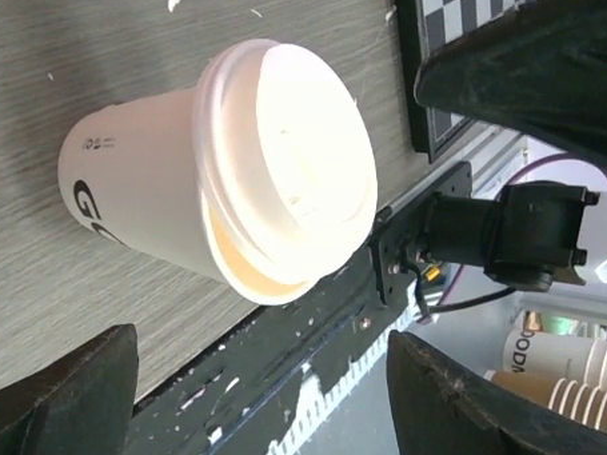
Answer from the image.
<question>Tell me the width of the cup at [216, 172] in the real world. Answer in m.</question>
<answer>My estimate is 0.113 m.</answer>
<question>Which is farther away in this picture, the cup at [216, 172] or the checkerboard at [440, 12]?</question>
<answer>The checkerboard is the more distant one.</answer>
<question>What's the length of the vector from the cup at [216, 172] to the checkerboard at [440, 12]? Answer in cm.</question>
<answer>Roughly 38.8 cm in a straight line.</answer>
